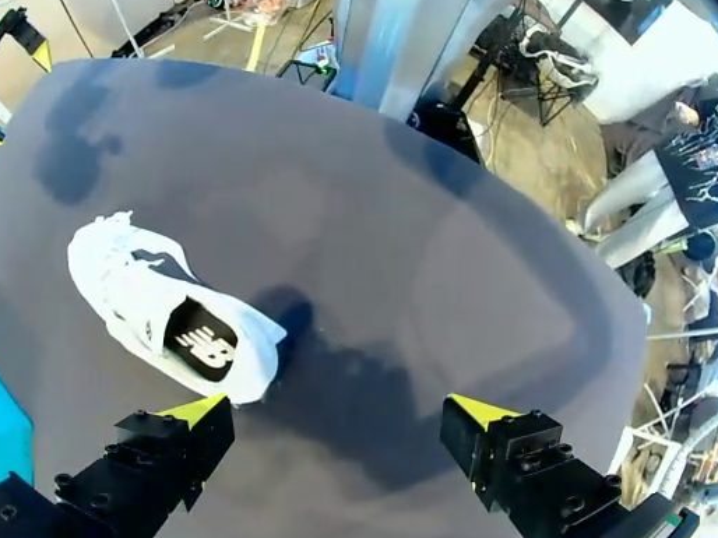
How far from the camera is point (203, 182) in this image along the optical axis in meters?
0.31

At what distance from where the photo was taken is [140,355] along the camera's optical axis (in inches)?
7.22

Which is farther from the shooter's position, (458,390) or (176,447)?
(458,390)

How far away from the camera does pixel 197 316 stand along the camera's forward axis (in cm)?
24.3

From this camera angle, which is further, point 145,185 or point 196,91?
point 196,91

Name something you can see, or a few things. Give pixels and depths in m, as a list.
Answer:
- shoe (166,315): 0.185 m

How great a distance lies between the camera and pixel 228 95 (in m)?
0.35

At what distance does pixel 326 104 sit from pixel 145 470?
16.81 inches

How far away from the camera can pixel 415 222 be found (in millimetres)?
347

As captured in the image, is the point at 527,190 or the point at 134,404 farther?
the point at 527,190

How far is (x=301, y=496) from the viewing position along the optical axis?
0.25 m

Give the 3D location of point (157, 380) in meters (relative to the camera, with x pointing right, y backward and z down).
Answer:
(-0.221, -0.253, 0.121)

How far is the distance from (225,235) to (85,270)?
0.17m

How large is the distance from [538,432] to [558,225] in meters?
0.45

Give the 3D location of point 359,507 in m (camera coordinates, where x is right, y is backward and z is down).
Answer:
(0.006, -0.259, 0.274)

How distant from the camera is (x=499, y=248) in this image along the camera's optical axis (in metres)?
0.36

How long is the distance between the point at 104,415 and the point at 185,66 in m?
0.54

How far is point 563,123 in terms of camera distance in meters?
1.69
